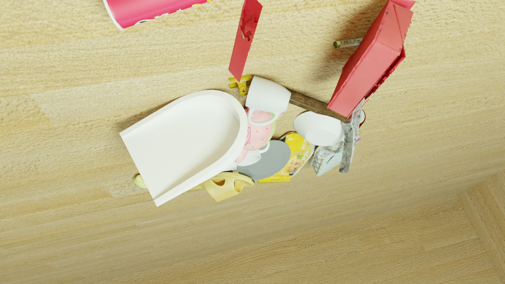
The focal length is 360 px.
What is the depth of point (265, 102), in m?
0.776
